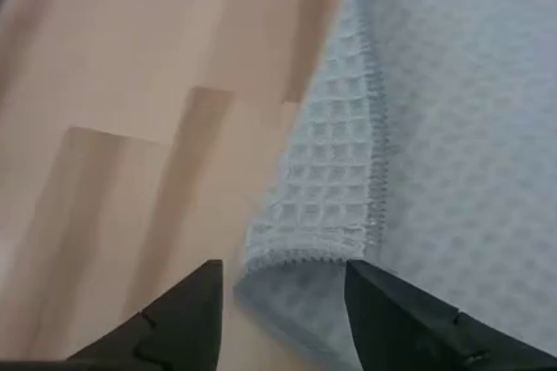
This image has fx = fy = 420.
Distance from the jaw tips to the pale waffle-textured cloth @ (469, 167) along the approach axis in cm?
4.3
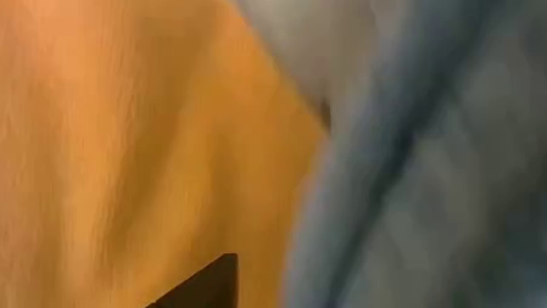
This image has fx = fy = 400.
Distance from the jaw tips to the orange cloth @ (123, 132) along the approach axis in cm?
2.9
